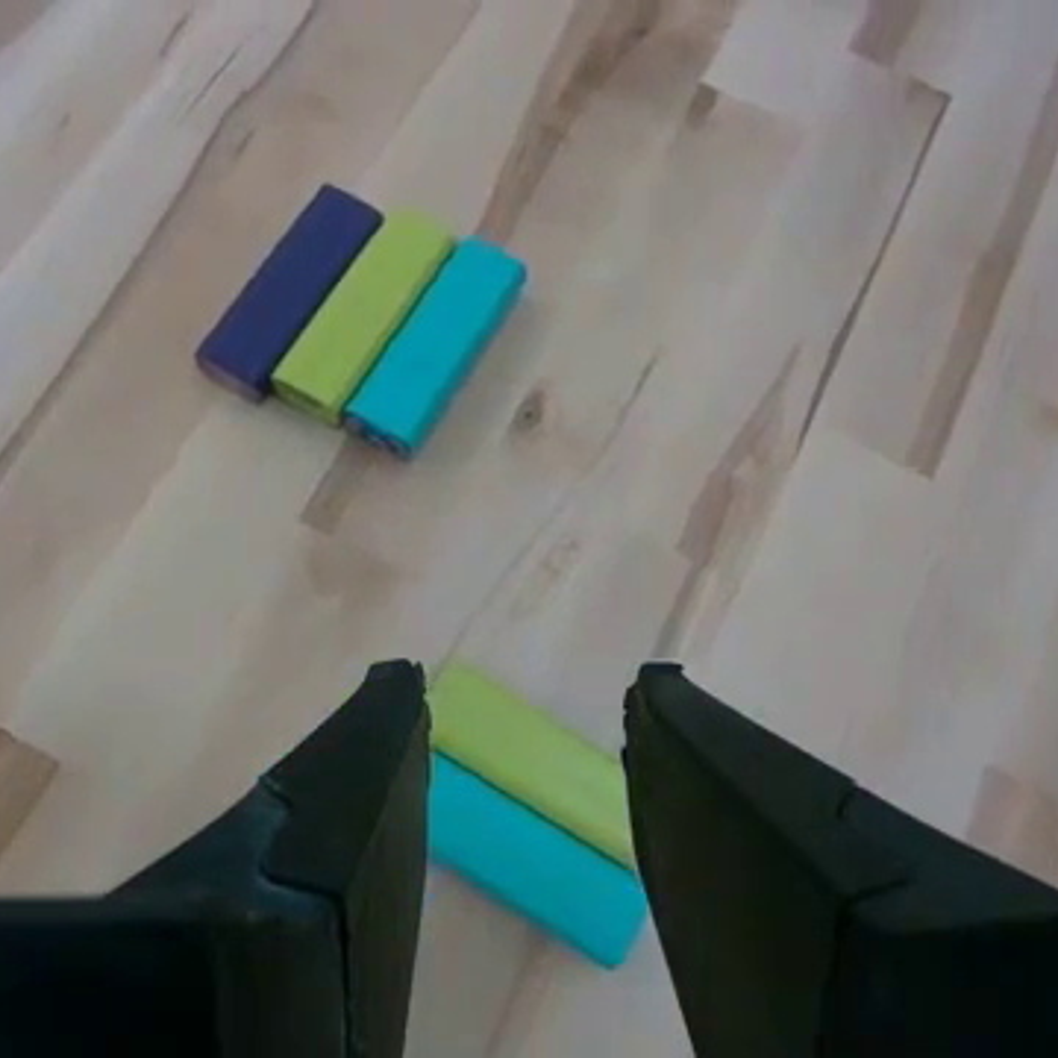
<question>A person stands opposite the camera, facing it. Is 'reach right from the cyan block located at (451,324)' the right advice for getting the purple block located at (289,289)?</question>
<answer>yes</answer>
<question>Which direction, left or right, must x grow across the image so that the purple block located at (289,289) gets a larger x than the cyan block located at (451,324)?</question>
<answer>left</answer>
